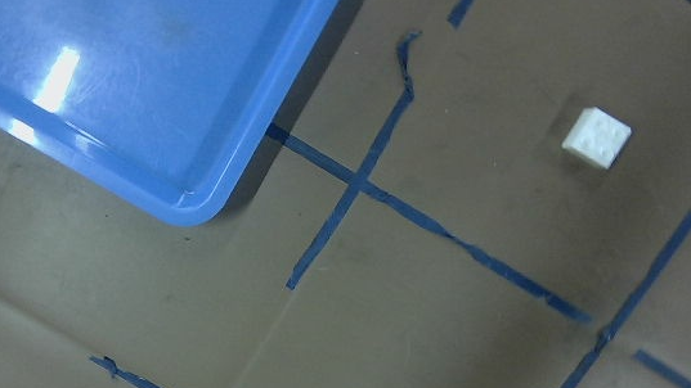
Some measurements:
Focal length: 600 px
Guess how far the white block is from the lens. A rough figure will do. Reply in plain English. It's roughly 436 millimetres from the lens.
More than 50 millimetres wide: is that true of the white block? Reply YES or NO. NO.
